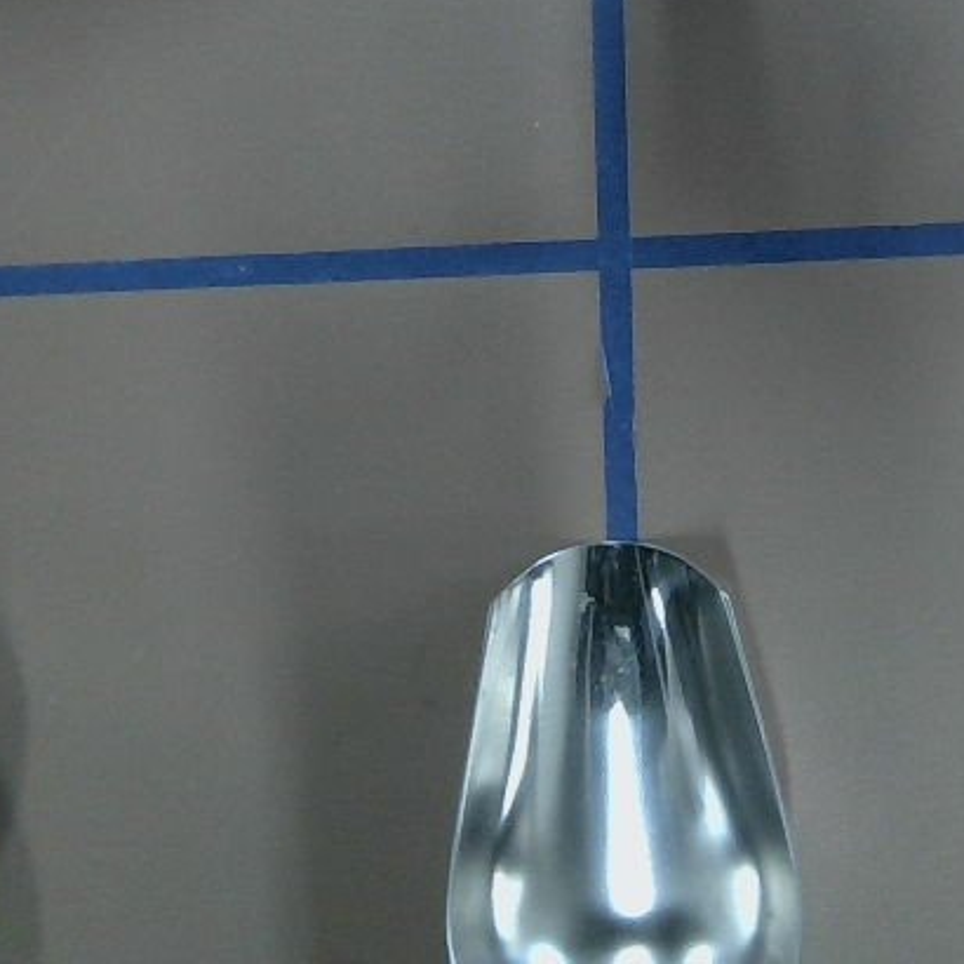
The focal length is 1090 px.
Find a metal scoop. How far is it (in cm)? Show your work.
Pixel: (621, 779)
Edges: (469, 752), (770, 752)
Size in pixels = 770 - 469 = 301 px
Actual size: about 9.0 cm
Distance = focal length * actual size / size in pixels = 1090 * 9.0 / 301 = 32.6 cm
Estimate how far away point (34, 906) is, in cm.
35.7
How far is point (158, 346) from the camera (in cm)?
35.3
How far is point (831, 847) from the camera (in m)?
0.340
